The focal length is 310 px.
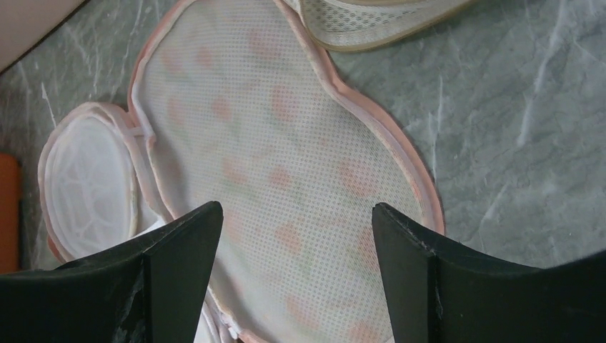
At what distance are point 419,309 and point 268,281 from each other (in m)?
0.17

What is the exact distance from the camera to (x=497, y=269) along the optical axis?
0.07m

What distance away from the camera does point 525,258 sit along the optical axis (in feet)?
0.55

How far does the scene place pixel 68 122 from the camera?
31.0 centimetres

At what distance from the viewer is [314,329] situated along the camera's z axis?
21.7 cm

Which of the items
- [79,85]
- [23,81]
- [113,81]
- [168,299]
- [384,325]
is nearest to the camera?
[168,299]

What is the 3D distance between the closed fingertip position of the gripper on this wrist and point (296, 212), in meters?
0.07

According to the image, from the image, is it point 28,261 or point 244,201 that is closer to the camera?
point 244,201

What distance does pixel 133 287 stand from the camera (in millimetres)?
75

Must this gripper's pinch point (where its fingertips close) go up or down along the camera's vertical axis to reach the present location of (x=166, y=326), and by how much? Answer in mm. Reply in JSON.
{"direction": "down", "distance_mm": 28}

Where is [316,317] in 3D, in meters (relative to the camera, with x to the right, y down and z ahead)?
(0.005, 0.102, 0.214)

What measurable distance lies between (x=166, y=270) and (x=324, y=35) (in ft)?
0.58

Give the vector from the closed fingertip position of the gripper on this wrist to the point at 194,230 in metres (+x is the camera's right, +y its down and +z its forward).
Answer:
(-0.036, 0.004, -0.035)

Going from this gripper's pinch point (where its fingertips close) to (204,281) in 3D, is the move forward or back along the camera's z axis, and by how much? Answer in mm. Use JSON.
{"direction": "back", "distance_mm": 25}

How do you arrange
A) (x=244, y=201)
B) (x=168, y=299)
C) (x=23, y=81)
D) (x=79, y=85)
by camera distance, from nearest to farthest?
(x=168, y=299), (x=244, y=201), (x=79, y=85), (x=23, y=81)

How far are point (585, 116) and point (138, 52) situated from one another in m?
0.35

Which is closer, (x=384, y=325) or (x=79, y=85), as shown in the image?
(x=384, y=325)

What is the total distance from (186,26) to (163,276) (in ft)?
0.81

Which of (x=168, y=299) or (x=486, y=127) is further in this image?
(x=486, y=127)

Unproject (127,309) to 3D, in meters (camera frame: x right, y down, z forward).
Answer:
(-0.043, 0.033, 0.072)

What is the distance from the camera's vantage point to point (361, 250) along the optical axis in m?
0.20

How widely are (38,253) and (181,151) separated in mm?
298

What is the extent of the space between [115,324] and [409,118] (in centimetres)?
17.4

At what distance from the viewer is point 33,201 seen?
40.0 cm

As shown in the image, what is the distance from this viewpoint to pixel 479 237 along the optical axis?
176 mm

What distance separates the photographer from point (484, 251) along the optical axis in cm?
17.5

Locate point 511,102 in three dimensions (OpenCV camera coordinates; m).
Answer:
(0.110, -0.037, 0.166)
